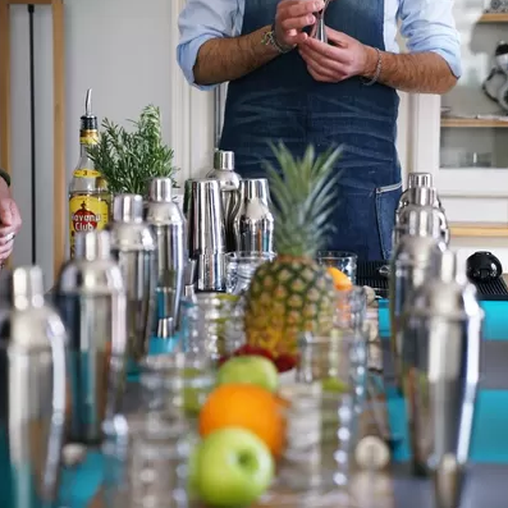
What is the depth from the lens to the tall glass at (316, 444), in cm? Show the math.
Edges: (318, 382), (318, 494)
True size across the view: about 8.8 cm
Size in pixels = 494 - 382 = 112 px
Focal length: about 1060 px
Depth = focal length * true size / size in pixels = 1060 * 8.8 / 112 = 83.3 cm
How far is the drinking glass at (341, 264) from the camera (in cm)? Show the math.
Edges: (319, 252), (356, 276)
True size across the view: about 6.5 cm
Size in pixels = sqrt((356 - 319)^2 + (276 - 252)^2) = 44 px
Depth = focal length * true size / size in pixels = 1060 * 6.5 / 44 = 156.6 cm
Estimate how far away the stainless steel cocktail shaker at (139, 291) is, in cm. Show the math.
Edges: (121, 193), (146, 354)
True size across the view: about 18.5 cm
Size in pixels = sqrt((146 - 121)^2 + (354 - 193)^2) = 163 px
Depth = focal length * true size / size in pixels = 1060 * 18.5 / 163 = 120.3 cm
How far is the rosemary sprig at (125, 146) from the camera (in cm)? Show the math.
Edges: (106, 118), (132, 193)
True size across the view: about 13.5 cm
Size in pixels = sqrt((132 - 106)^2 + (193 - 118)^2) = 79 px
Depth = focal length * true size / size in pixels = 1060 * 13.5 / 79 = 181.1 cm
